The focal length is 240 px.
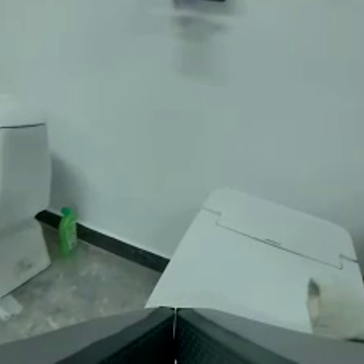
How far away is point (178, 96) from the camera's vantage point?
0.742m

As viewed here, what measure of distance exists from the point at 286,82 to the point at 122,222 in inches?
31.33

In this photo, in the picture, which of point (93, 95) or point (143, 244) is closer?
point (93, 95)

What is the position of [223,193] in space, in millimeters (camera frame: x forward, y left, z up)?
(680, -118, -32)

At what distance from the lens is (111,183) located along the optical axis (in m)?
0.941

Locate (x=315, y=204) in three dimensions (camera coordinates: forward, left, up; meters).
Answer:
(0.724, -0.429, -0.071)

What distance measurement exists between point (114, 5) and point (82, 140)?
50.8cm

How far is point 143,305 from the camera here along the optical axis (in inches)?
33.78

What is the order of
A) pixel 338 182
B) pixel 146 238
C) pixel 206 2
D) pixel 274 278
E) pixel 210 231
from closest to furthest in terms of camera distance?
pixel 274 278 → pixel 210 231 → pixel 206 2 → pixel 338 182 → pixel 146 238

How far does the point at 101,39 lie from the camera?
0.744 meters

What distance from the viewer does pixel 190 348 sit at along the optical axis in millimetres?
91

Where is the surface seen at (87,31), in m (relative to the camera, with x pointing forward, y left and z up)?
(0.747, 0.333, 0.538)

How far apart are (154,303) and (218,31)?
2.320 feet

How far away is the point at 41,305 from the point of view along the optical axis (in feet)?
2.472

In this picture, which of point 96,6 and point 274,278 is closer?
point 274,278

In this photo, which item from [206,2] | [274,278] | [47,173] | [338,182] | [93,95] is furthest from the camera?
[93,95]

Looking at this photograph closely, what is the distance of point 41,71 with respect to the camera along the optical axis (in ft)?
2.822

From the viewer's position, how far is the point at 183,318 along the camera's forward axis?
0.096 meters

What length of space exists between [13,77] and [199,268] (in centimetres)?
112.7

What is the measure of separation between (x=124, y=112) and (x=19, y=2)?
2.357ft

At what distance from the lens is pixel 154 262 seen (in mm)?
1009

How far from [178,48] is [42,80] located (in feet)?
1.946

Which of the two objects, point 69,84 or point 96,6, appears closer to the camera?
point 96,6
